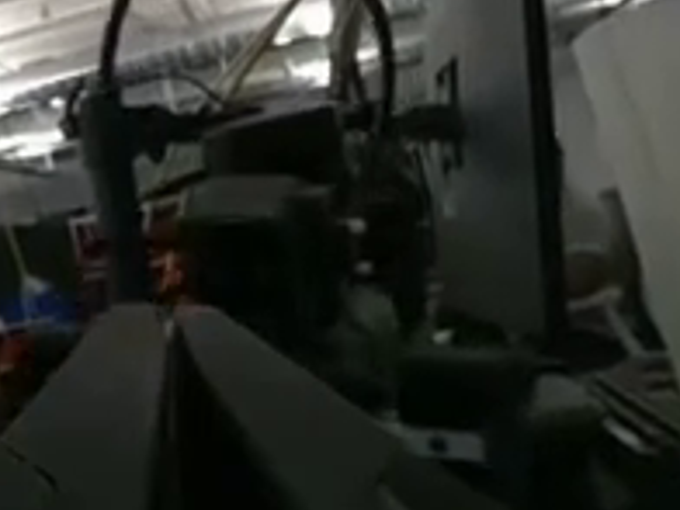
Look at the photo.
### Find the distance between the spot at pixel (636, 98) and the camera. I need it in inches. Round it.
It's 21 inches away.

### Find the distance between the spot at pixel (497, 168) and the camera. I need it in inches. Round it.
It's 44 inches away.

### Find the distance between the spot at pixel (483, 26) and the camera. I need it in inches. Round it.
It's 45 inches away.

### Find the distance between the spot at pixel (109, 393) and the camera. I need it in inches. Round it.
It's 3 inches away.

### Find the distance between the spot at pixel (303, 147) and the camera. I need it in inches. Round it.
It's 19 inches away.

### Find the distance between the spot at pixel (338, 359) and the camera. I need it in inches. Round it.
It's 17 inches away.

